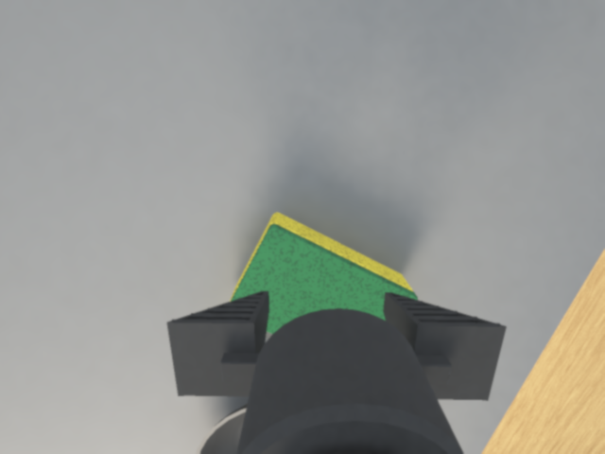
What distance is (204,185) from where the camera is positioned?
20.1 cm

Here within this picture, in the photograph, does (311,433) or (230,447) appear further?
(230,447)

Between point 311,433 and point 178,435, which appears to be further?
point 178,435

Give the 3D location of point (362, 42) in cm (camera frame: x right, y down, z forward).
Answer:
(3.5, -10.8, 17.6)

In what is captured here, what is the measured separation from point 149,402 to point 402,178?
0.28 meters

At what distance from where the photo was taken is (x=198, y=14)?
0.17 m

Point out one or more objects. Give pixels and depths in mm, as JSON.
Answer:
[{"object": "sponge", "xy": [314, 274], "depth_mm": 187}]

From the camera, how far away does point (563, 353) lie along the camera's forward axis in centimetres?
128.9

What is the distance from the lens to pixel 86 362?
0.25m

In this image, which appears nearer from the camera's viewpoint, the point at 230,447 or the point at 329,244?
the point at 329,244

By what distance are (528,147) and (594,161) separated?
1.84 inches

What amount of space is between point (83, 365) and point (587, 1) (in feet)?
1.40

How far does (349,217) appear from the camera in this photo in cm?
20.9

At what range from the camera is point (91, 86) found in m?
0.18

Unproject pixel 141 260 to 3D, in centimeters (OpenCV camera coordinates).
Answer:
(-11.7, 2.4, 21.8)

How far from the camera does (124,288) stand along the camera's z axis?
0.23m

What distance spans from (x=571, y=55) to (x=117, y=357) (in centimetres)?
38.1

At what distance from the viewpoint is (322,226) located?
8.31 inches
